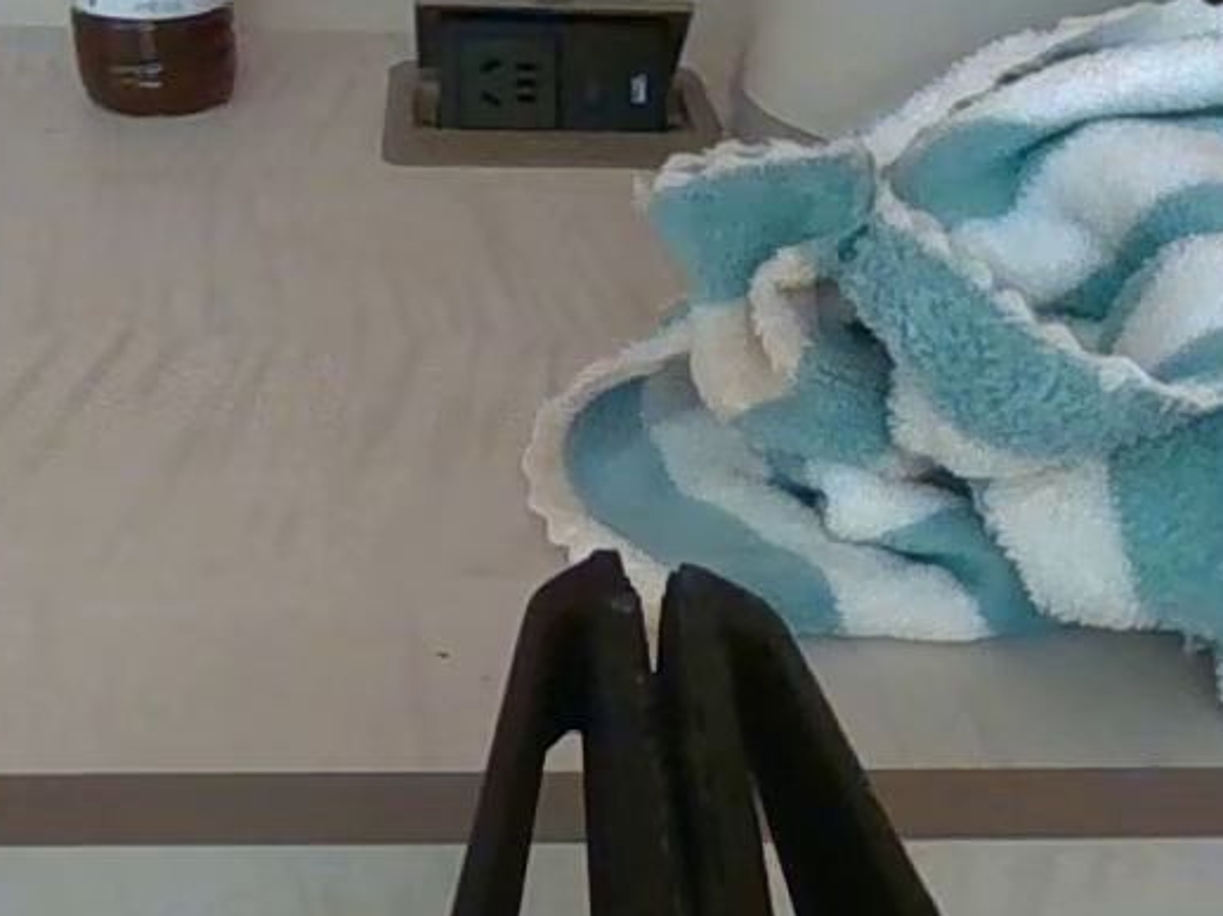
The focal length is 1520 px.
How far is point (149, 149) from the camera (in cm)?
58.9
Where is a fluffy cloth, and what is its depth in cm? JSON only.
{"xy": [1065, 376], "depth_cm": 27.4}
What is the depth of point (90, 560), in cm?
37.4
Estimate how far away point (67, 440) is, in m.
0.420
